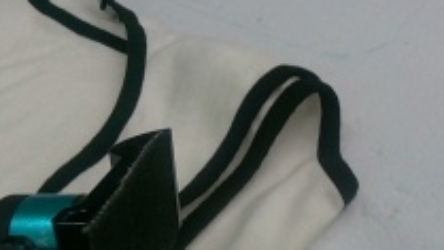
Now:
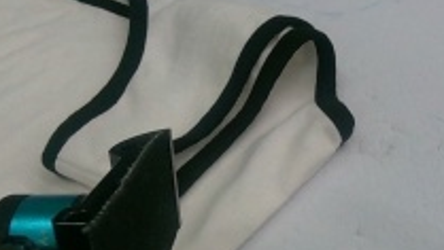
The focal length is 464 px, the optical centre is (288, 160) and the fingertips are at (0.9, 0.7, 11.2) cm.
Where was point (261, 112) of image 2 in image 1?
[260, 168]
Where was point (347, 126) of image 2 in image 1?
[350, 187]
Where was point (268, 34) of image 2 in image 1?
[271, 85]
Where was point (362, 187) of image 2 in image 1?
out of view
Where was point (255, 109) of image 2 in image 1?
[255, 164]
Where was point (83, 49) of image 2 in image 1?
[78, 88]
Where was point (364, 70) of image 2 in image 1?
[369, 122]
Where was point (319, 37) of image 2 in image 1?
[324, 89]
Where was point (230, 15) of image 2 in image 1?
[232, 63]
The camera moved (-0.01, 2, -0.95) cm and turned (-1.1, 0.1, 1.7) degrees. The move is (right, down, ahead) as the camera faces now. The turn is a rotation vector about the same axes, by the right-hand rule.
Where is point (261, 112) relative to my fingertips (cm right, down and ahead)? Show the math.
Match in image 1: (260, 168)
Lens distortion: small
Without the rotation = (260, 168) rotated by (1.1, -0.1, -1.7) degrees = (259, 160)
Parallax in y = 160 - 112 = 48 px
Pixels from centre = 160 - 160 = 0 px
Depth = (focal length × move down - pixels from centre × move ahead) / parallax = (464 × 2 - 0 × (-0.95)) / 48 = (928 - 0) / 48 = 928 / 48 = 19.3 cm
Right of the camera = (x - centre x) × depth / focal length = (261 - 288) × 19.3 / 464 = -1.1 cm
Down from the camera = (y - centre y) × depth / focal length = (112 - 160) × 19.3 / 464 = -2.0 cm
Offset = (right, down, depth) - fingertips = (-1.1, -2.0, 19.3) - (0.9, 0.7, 11.2) = (-2.0, -2.7, 8.1) cm
If I closed now, would that point be between the fingertips? no
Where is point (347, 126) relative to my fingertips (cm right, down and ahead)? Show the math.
Match in image 1: (350, 187)
Lens distortion: small
Without the rotation = (350, 187) rotated by (1.1, -0.1, -1.7) degrees = (350, 176)
Parallax in y = 176 - 126 = 50 px
Pixels from centre = 176 - 160 = 16 px
Depth = (focal length × move down - pixels from centre × move ahead) / parallax = (464 × 2 - 16 × (-0.95)) / 50 = (928 - (-15.2)) / 50 = 943.2 / 50 = 18.9 cm
Right of the camera = (x - centre x) × depth / focal length = (347 - 288) × 18.9 / 464 = 2.4 cm
Down from the camera = (y - centre y) × depth / focal length = (126 - 160) × 18.9 / 464 = -1.4 cm
Offset = (right, down, depth) - fingertips = (2.4, -1.4, 18.9) - (0.9, 0.7, 11.2) = (1.5, -2.1, 7.7) cm
If I closed now, would that point be between the fingertips? no
